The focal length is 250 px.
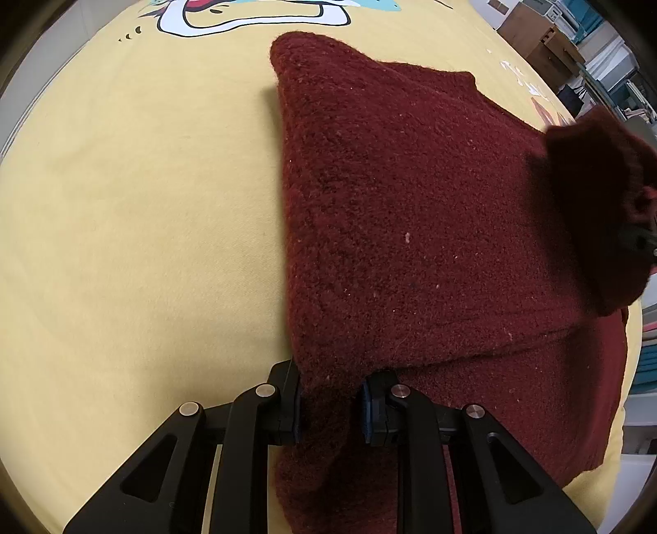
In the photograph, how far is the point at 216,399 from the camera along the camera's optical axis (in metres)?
0.091

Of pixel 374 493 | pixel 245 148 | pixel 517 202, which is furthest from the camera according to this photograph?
pixel 517 202

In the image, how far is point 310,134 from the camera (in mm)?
110

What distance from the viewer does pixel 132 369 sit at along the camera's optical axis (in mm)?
85

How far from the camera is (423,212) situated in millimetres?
118

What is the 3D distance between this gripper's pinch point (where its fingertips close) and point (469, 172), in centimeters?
13.3

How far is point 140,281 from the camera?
0.308 feet

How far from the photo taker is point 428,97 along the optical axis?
5.26 inches

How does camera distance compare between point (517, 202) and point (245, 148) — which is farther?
point (517, 202)

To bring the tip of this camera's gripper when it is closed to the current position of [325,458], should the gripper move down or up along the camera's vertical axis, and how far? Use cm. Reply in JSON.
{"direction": "down", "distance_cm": 4.3}

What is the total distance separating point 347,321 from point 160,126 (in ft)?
0.521

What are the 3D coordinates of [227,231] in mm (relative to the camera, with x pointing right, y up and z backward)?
(-47, 22, -107)

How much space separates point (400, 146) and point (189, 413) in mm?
150

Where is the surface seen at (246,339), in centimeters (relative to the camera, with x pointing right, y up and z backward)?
(-3.5, -2.5, -9.9)

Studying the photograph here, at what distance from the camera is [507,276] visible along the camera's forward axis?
12.6cm

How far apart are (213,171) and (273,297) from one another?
2.85 inches

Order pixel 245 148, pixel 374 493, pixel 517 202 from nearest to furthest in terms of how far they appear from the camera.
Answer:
pixel 374 493 → pixel 245 148 → pixel 517 202

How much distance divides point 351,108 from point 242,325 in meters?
0.121

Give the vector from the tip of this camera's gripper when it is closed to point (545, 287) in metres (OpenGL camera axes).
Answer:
(0.150, 0.028, -0.001)

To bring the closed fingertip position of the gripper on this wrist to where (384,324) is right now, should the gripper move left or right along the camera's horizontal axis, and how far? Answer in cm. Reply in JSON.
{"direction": "right", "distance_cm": 2.2}

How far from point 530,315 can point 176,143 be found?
23.9cm

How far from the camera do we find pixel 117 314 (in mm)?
88

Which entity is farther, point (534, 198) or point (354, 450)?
point (534, 198)

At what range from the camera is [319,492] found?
0.086 meters

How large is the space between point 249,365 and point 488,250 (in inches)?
5.39

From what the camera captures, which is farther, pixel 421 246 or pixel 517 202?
pixel 517 202

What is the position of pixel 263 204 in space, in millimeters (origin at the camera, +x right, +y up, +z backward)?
(-32, 35, -112)
